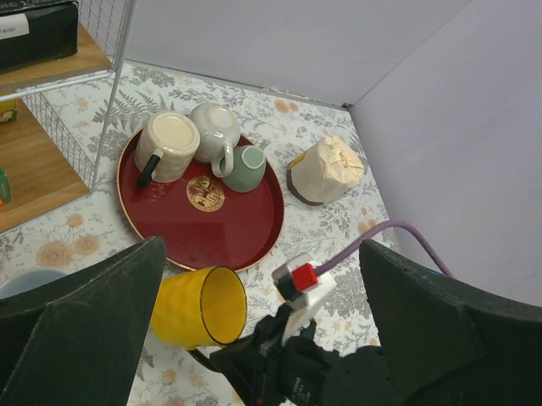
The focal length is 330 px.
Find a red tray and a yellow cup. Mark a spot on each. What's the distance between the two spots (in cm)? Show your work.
Red tray: pixel (212, 224), depth ≈ 57.0 cm
Yellow cup: pixel (200, 306), depth ≈ 34.1 cm
Offset across the image ≈ 7.6 cm
Depth offset = 57.0 - 34.1 = 22.9 cm
Distance = sqrt(offset across the image^2 + depth offset^2) = sqrt(7.6^2 + 22.9^2) = 24.1 cm
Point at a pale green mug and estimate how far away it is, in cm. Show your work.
Location: (246, 177)
Edge pixels: (237, 191), (255, 146)
Span in pixels = sqrt((255 - 237)^2 + (191 - 146)^2) = 48 px
True span ≈ 8.8 cm
Distance = focal length * true span / span in pixels = 330 * 8.8 / 48 = 60.5 cm
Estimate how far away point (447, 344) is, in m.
0.078
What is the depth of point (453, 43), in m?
0.749
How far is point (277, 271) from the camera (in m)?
0.299
